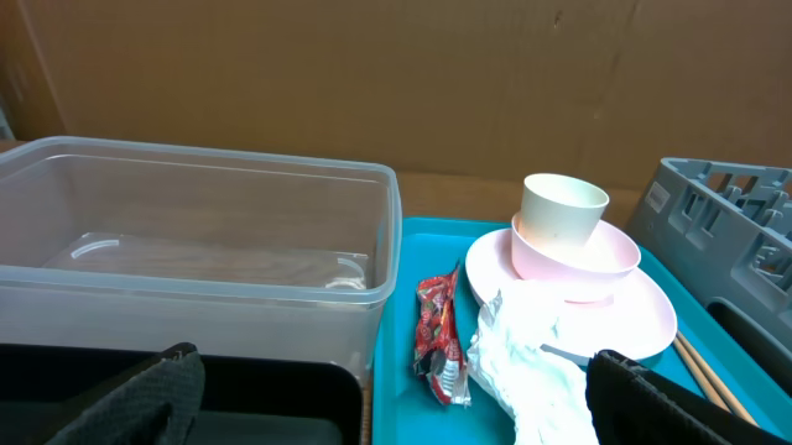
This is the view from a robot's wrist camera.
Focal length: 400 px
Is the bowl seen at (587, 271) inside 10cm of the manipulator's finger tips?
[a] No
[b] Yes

[a] No

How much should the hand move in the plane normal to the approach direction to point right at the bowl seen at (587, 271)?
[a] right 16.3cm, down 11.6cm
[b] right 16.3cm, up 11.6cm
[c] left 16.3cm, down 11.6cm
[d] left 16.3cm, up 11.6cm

[a] right 16.3cm, down 11.6cm

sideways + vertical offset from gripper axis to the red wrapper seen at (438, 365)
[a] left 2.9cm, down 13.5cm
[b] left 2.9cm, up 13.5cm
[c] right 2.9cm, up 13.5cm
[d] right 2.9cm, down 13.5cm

[d] right 2.9cm, down 13.5cm

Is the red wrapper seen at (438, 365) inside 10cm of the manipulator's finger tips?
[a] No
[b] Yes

[a] No

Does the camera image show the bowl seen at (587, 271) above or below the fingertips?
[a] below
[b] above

[b] above

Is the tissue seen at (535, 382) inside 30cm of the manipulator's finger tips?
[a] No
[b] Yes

[b] Yes

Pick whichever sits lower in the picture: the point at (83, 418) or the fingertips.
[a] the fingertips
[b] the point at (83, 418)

[b] the point at (83, 418)

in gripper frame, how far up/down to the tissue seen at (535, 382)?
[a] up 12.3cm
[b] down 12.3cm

[b] down 12.3cm

